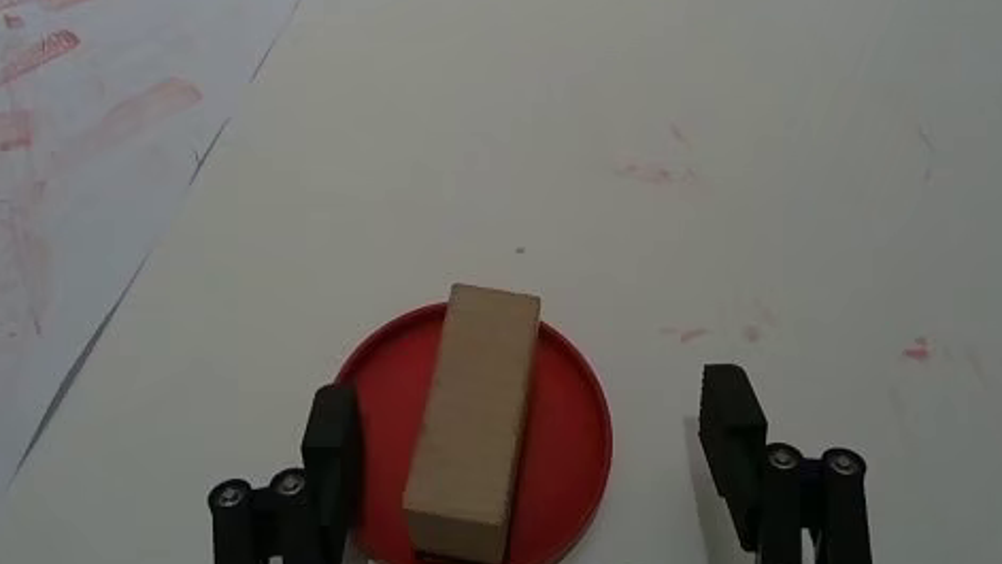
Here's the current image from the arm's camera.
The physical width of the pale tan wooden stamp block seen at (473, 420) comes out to 19 millimeters.
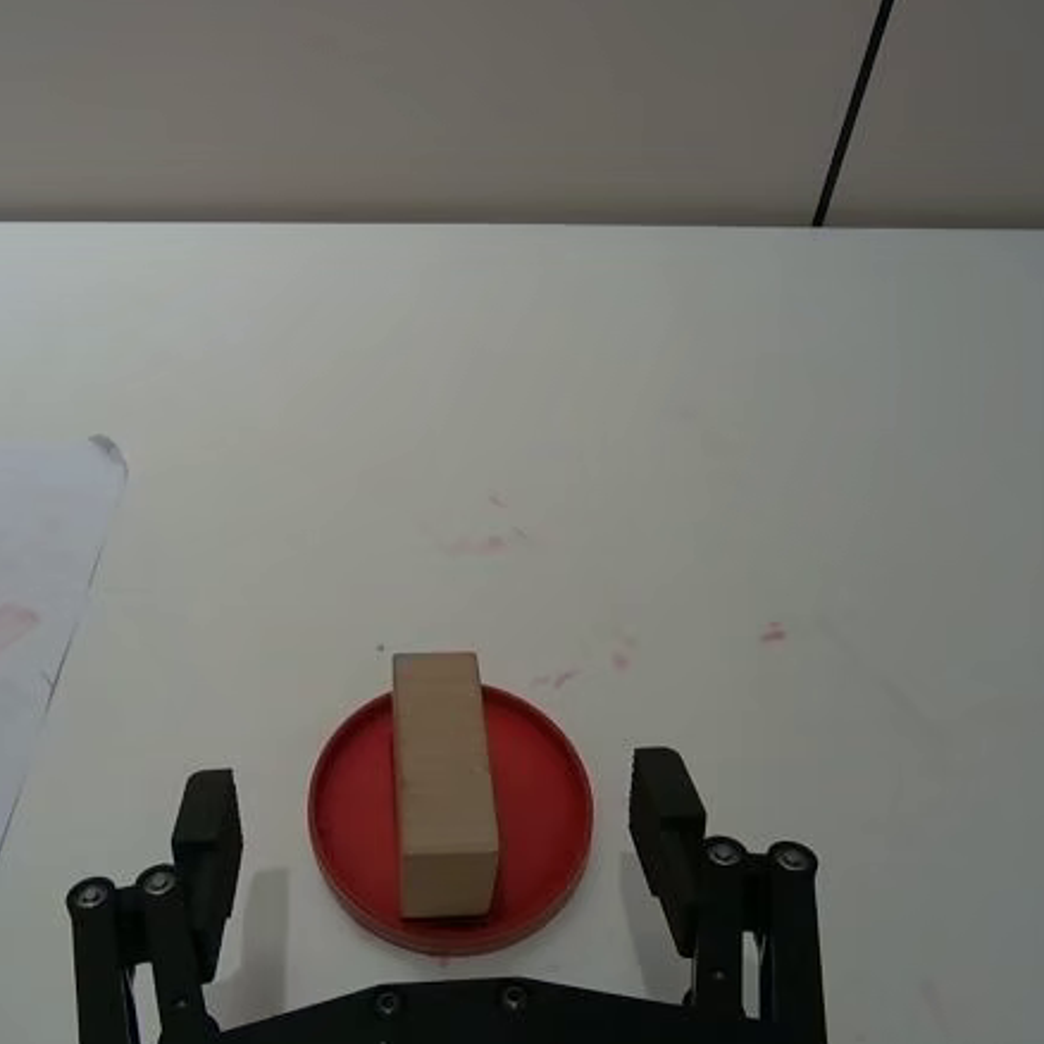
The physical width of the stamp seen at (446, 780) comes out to 19 millimeters.
